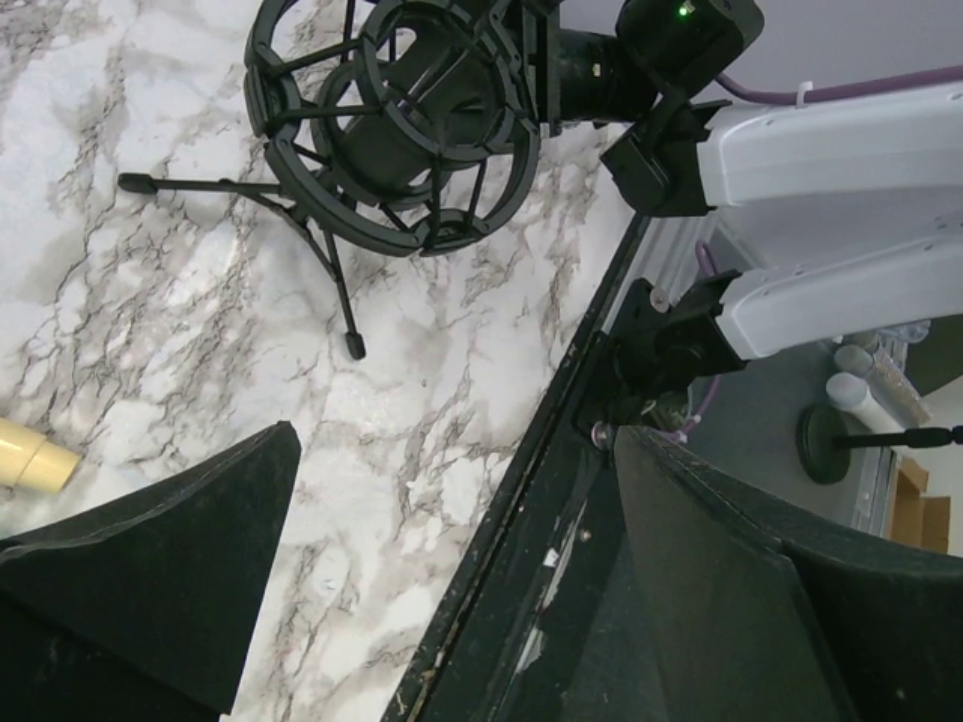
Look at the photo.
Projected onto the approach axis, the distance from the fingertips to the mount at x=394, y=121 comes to 20.3 centimetres.
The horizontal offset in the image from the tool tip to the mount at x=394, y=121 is 3.9 centimetres left.
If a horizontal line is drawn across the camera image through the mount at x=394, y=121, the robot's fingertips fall below it.
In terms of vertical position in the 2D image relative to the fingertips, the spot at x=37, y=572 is further down.
